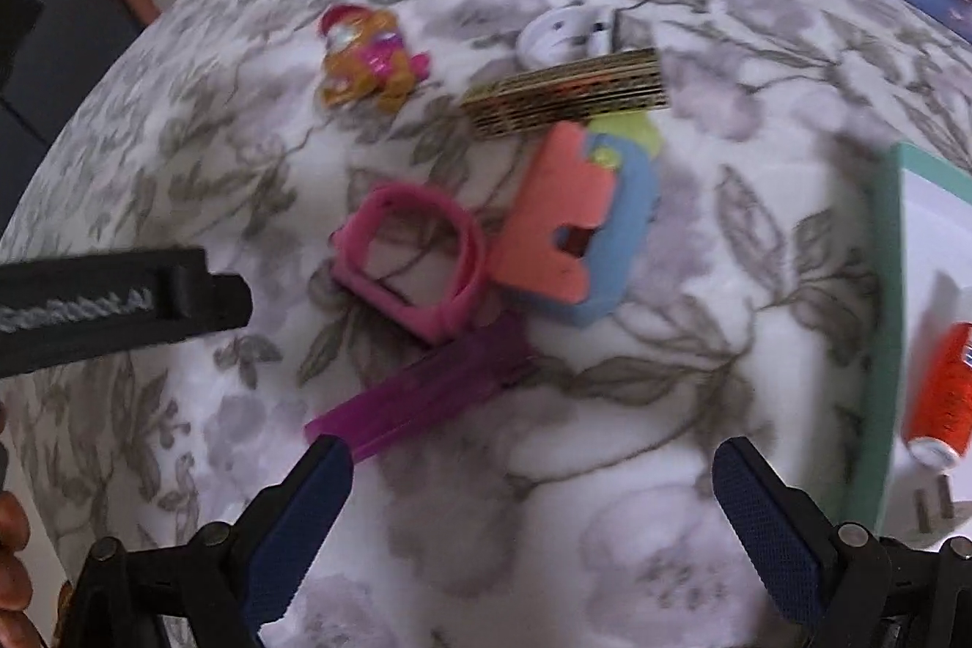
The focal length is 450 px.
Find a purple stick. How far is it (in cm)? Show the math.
Location: (422, 397)
Opposite edges: (408, 367), (437, 424)
Size in pixels = √((437 - 408)² + (424 - 367)²) = 64 px
Physical size ≈ 2.0 cm
Distance from the camera = focal length · physical size / size in pixels = 450 · 2.0 / 64 = 14.1 cm
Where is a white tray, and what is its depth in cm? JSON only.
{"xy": [893, 306], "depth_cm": 11.2}
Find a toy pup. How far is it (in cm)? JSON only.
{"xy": [367, 60], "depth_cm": 18.2}
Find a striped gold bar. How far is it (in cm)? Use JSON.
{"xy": [569, 93], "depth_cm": 15.5}
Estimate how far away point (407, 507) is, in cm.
13.0
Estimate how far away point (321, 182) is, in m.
0.183
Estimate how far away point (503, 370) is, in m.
0.135
